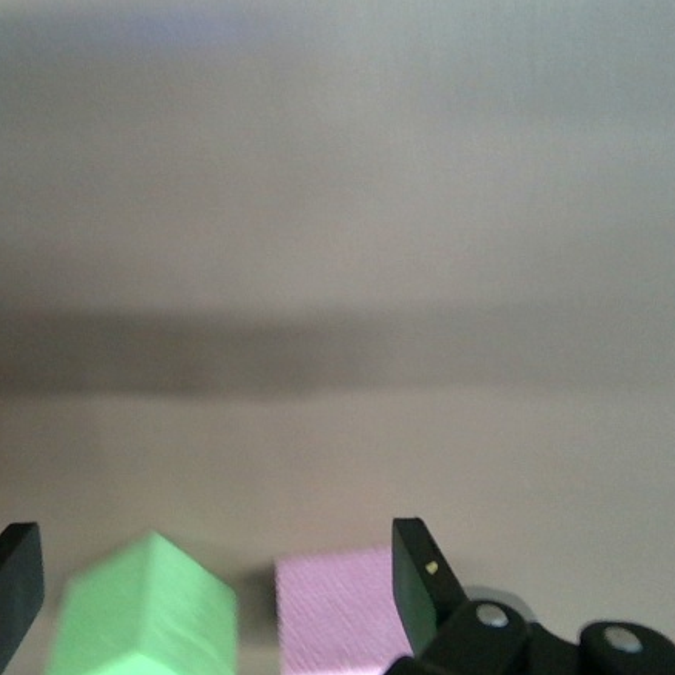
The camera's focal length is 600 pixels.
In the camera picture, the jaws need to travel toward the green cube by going down.
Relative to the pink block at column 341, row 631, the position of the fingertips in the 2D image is higher.
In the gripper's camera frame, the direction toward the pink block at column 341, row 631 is down.
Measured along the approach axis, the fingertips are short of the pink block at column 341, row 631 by 3.2 inches.
